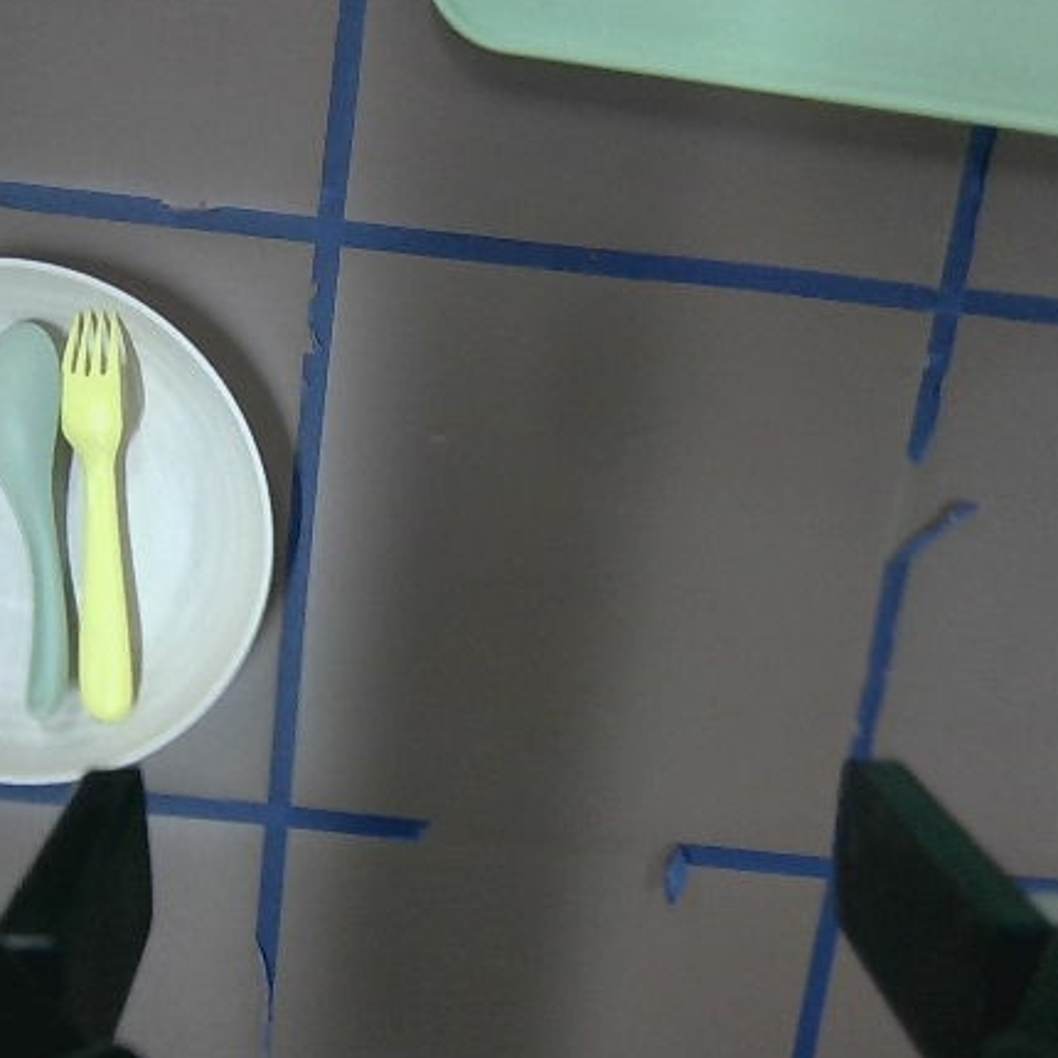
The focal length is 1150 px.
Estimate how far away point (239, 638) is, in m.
0.45
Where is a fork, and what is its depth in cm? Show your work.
Pixel: (94, 353)
Edges: (91, 313), (103, 719)
Size in the image = sqrt((103 - 91)**2 + (719 - 313)**2) = 406 px
Physical size ~ 16.0 cm
Distance from the camera = focal length * physical size / size in the image = 1150 * 16.0 / 406 = 45.3 cm
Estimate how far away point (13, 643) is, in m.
0.47
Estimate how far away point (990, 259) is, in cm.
44.0
